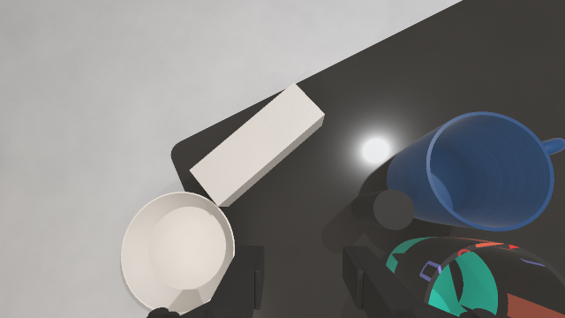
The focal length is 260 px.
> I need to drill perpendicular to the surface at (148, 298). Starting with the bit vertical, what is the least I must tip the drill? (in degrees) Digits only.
61
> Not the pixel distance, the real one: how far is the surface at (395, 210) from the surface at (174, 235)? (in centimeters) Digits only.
21
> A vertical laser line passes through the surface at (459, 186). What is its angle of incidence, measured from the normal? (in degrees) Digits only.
0
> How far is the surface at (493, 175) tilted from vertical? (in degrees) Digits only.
1
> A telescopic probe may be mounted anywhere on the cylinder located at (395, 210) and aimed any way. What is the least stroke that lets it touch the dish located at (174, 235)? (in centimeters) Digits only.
11
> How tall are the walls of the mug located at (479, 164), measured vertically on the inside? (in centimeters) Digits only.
8
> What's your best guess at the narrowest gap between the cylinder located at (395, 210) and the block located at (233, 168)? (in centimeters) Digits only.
8
